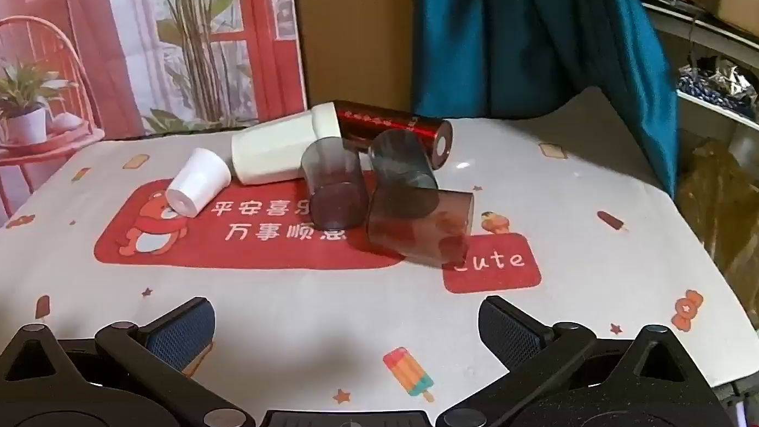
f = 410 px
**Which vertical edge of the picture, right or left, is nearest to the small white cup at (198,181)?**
left

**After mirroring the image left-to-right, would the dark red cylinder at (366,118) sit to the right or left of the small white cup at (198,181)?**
left

